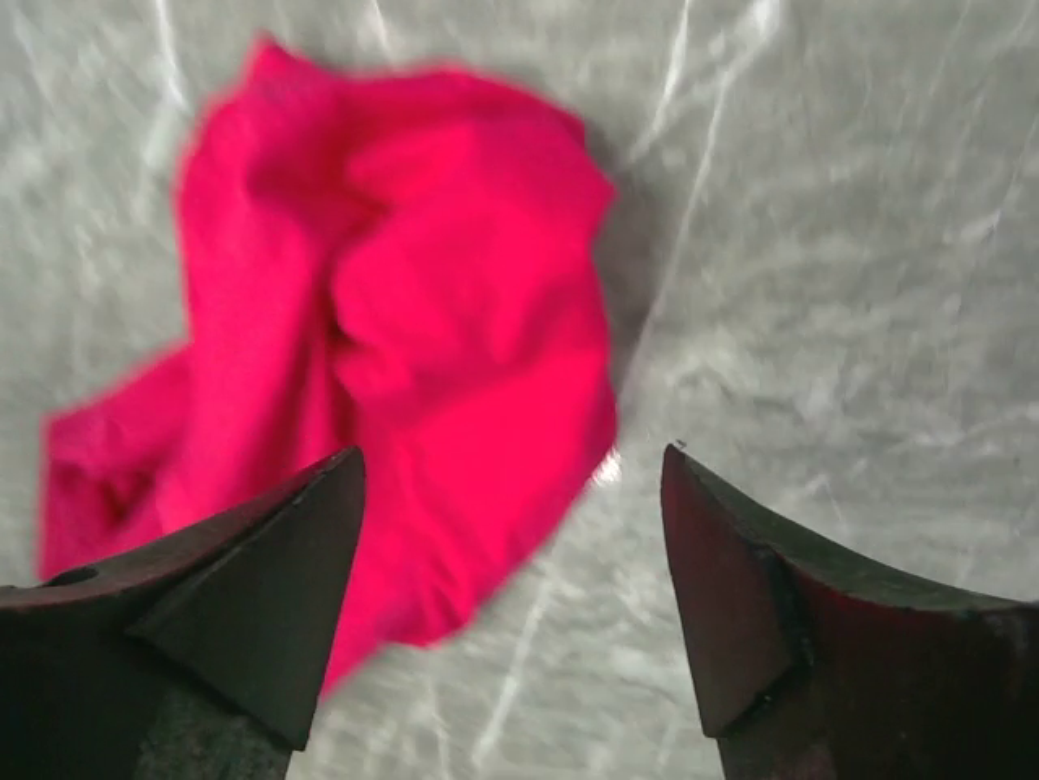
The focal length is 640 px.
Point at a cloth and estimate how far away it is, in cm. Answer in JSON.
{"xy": [395, 296], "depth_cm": 22.7}
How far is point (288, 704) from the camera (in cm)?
10.4
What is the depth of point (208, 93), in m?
0.30
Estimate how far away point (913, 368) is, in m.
0.23
